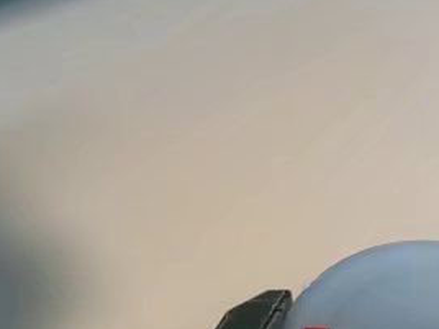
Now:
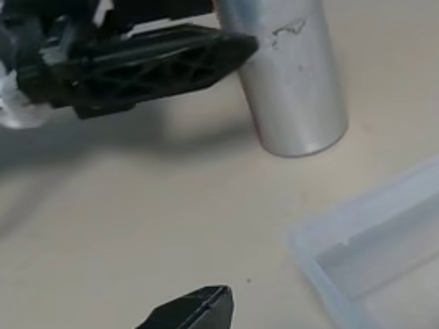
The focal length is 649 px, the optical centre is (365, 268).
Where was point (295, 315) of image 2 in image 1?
out of view
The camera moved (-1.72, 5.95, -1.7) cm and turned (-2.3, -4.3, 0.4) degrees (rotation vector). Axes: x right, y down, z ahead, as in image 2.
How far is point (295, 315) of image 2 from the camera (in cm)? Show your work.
Match in image 1: out of view, so can't triangulate
Depth ≈ 28.0 cm
